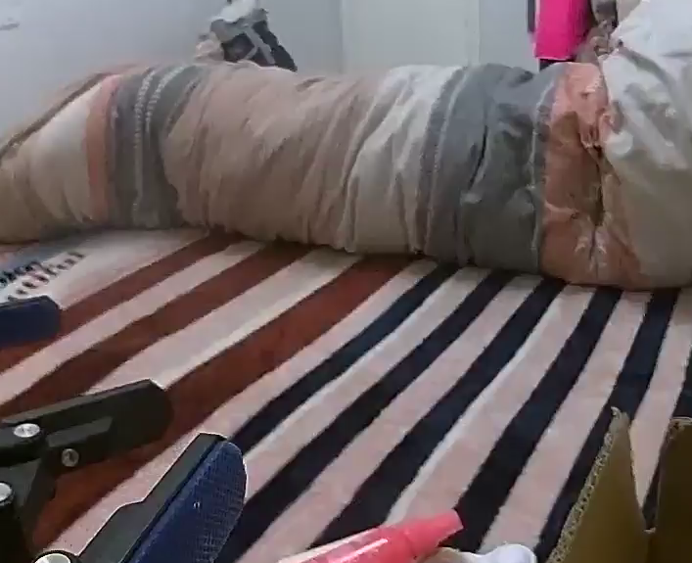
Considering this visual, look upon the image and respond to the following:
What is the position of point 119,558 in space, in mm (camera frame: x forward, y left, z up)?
(83, 38, -42)

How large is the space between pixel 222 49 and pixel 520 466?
250.5 centimetres

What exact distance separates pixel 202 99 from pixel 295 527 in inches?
26.06

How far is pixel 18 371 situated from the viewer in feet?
2.066

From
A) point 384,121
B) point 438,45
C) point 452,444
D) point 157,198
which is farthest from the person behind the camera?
point 438,45

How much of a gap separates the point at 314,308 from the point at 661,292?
0.414 m

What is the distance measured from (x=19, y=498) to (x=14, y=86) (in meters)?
2.511

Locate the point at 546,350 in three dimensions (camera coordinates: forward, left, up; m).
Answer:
(0.576, -0.198, -0.069)

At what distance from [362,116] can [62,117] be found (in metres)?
0.551

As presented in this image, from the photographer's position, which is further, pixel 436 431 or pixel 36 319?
pixel 436 431

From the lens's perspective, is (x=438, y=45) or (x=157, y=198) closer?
(x=157, y=198)

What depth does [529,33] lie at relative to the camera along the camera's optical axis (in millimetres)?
2923

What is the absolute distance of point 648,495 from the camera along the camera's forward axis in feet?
1.235

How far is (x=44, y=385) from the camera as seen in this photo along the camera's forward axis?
603 millimetres

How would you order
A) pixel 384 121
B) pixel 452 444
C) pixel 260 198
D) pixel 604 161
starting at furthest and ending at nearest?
pixel 260 198 → pixel 384 121 → pixel 604 161 → pixel 452 444

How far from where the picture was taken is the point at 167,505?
0.098 meters

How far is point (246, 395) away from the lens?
0.567 meters

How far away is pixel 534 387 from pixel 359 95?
456 millimetres

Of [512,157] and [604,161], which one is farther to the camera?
[512,157]

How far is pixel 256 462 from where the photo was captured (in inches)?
18.71

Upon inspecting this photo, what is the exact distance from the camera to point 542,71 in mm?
714

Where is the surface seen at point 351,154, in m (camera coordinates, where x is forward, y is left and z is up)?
(0.758, -0.005, 0.160)

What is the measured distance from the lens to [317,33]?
11.262 ft
